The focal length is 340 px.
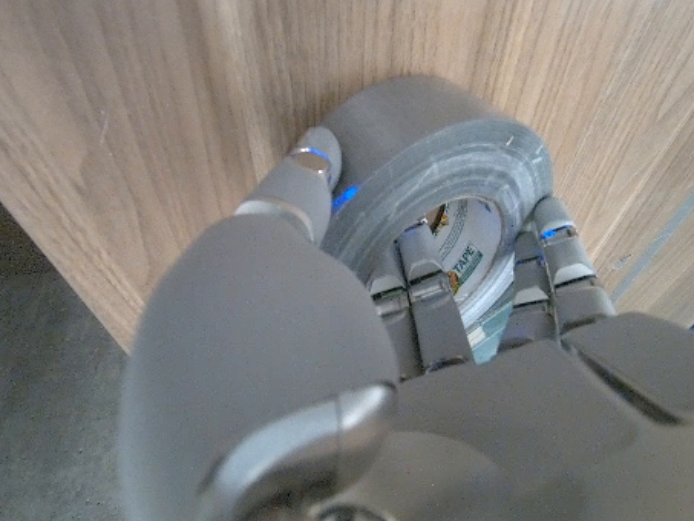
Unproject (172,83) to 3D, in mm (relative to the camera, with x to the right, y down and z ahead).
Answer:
(-64, -60, 134)

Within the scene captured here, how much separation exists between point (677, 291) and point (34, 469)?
1226 mm

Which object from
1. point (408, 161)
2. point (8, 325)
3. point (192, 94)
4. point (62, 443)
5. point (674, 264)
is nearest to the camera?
point (408, 161)

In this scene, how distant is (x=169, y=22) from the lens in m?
0.123

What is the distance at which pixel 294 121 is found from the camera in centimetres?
15.3

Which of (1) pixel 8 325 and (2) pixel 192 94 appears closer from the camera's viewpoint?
(2) pixel 192 94

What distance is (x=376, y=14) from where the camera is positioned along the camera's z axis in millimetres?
134

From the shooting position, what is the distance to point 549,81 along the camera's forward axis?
0.546 feet

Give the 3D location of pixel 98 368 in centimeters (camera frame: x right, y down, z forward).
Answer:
(-65.2, 26.5, 92.8)

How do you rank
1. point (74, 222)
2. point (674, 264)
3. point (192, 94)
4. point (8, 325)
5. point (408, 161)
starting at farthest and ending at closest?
point (8, 325) → point (674, 264) → point (74, 222) → point (192, 94) → point (408, 161)

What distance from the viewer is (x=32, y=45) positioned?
0.120 metres

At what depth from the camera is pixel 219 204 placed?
17.1 centimetres

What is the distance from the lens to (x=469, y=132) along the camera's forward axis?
0.366 feet

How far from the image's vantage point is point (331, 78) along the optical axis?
14.5 cm

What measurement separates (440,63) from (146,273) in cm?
17.4

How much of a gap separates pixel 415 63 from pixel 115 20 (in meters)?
0.109

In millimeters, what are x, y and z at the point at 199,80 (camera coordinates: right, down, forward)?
(-55, -62, 135)

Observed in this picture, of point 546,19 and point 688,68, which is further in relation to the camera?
point 688,68

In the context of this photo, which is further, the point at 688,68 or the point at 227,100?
the point at 688,68

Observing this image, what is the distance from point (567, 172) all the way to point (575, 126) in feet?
0.098

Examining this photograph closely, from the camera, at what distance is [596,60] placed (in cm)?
16.5

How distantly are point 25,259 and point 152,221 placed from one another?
3.814 ft

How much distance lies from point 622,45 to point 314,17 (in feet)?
0.494
